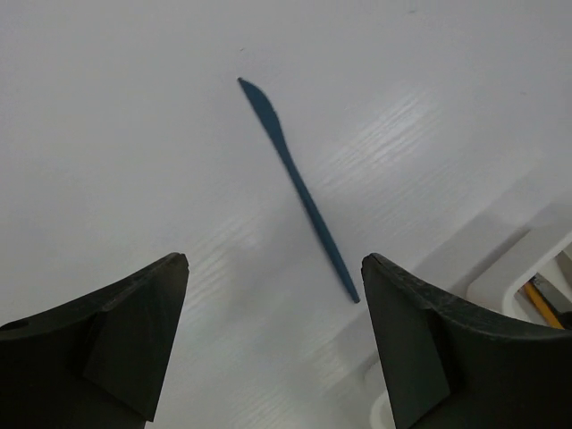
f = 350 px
* **camera range to the spot at (348, 34):** 27cm
* **the blue knife located at (299, 183) depth (from camera):** 26cm
